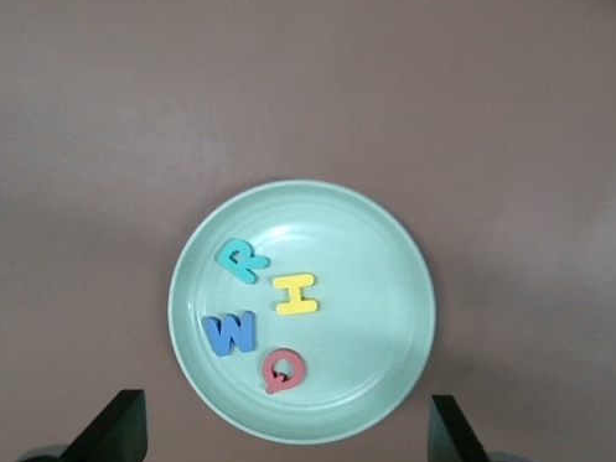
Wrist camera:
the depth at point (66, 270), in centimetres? Approx. 39.6 centimetres.
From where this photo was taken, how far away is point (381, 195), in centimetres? Approx. 37.9 centimetres.
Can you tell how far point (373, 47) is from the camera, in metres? Approx. 0.375 metres.
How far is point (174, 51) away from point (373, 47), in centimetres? Approx. 15.8 centimetres.
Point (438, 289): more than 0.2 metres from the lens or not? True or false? True.
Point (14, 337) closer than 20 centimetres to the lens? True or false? False.
